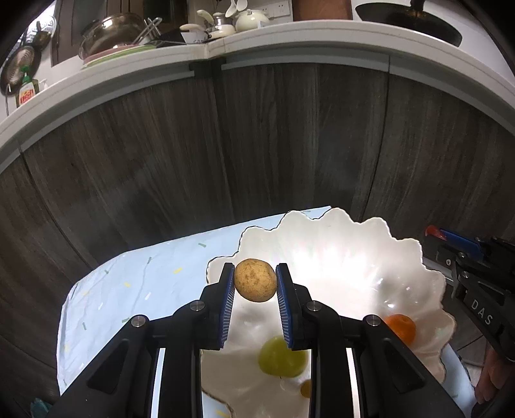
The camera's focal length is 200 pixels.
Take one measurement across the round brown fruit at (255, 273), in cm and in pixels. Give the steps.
Actual size ≈ 2.5 cm
Edge pixels: (255, 258), (255, 302)
Apparent size = 302 - 258 = 44 px
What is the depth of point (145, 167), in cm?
35.8
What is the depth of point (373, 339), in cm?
5.1
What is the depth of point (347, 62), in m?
0.207
